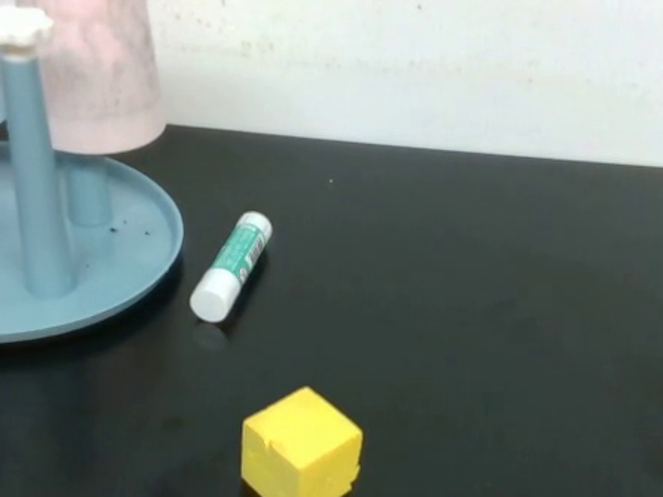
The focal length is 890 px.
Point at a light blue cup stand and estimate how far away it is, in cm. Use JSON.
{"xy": [3, 258], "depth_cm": 45.3}
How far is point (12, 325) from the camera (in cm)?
41.6
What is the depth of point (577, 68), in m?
0.584
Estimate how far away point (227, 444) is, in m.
0.382
